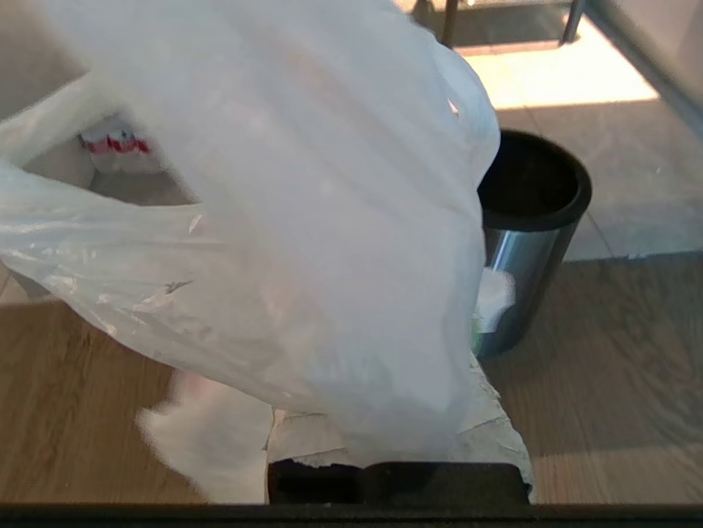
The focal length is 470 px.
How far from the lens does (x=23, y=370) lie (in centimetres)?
80.5

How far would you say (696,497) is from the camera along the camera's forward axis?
0.669 m

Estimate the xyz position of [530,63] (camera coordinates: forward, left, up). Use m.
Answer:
(1.476, -0.545, 0.613)

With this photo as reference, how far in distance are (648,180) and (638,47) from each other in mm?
625

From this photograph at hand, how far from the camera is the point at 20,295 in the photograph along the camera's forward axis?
909 mm

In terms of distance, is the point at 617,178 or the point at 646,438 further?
the point at 617,178

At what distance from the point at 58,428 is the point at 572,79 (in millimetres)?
1540

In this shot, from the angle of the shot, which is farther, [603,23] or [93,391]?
[603,23]

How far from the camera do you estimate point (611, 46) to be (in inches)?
61.34

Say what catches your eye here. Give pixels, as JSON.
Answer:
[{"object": "trash bag", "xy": [270, 241]}]

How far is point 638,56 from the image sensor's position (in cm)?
150.5

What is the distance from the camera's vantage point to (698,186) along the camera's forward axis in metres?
1.121

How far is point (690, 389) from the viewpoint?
2.654 ft

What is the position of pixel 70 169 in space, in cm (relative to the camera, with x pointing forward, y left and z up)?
(102.1, 62.6, 21.1)

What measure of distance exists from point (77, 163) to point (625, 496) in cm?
120.9

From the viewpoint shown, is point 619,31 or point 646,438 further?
point 619,31

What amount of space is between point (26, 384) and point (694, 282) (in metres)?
1.250

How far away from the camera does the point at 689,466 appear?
2.406 feet
